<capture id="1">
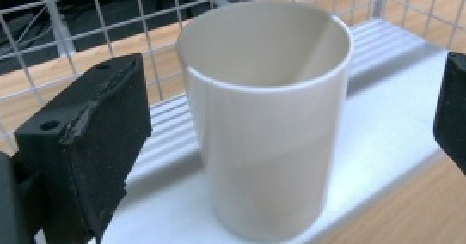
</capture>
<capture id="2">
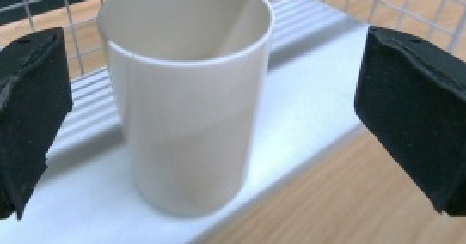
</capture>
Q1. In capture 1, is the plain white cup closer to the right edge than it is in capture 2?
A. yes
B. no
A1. A. yes

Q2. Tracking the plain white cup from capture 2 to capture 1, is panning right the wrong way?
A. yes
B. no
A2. B. no

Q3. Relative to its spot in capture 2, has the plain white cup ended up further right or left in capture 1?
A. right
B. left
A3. A. right

